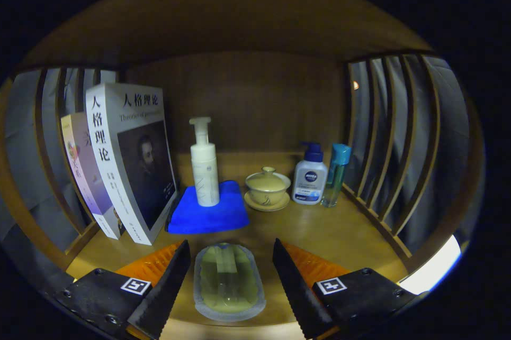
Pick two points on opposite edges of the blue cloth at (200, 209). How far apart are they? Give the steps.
Real span: about 12.7 cm
Edge pixels: (172, 214), (244, 203)
Apparent span = sqrt((244 - 172)^2 + (214 - 203)^2) = 73 px
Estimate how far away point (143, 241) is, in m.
0.226
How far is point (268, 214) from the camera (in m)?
0.308
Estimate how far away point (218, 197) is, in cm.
31.7
